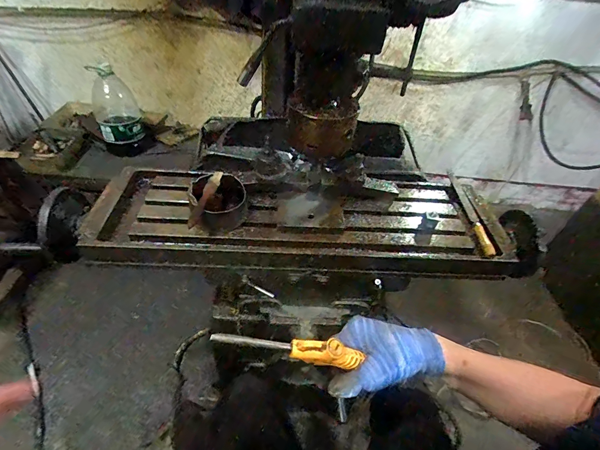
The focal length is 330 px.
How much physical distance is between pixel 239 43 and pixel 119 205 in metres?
1.140

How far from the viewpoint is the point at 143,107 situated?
1762 millimetres

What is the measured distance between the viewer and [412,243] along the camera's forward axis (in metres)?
0.639

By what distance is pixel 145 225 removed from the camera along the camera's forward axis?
2.037 ft

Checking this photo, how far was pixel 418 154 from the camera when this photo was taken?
205.1cm

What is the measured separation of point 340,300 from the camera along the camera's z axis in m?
0.697

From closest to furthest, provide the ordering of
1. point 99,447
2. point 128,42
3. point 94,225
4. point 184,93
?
point 94,225 < point 99,447 < point 128,42 < point 184,93

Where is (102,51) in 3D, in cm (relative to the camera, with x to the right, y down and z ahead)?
(-95.6, -83.8, 160.0)

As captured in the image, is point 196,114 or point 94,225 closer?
point 94,225

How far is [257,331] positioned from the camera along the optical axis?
714mm

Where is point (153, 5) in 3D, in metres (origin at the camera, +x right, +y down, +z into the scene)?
(-0.634, -0.948, 1.428)

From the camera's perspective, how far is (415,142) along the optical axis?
1.965 m

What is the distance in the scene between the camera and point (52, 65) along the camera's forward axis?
162.9 centimetres

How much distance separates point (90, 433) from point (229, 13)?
163.9cm

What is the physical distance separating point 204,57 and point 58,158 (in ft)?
2.608

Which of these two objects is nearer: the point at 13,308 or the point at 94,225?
the point at 94,225

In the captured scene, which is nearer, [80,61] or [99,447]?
[99,447]

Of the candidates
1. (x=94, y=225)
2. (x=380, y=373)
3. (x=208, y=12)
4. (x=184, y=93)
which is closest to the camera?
(x=380, y=373)

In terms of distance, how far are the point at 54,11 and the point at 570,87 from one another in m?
2.440

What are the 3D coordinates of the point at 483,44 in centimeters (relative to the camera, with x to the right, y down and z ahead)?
(83.5, -82.2, 150.9)

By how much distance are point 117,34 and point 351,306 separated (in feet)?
5.400

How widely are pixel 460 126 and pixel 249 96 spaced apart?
1.148m

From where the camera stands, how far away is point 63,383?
115.4 cm
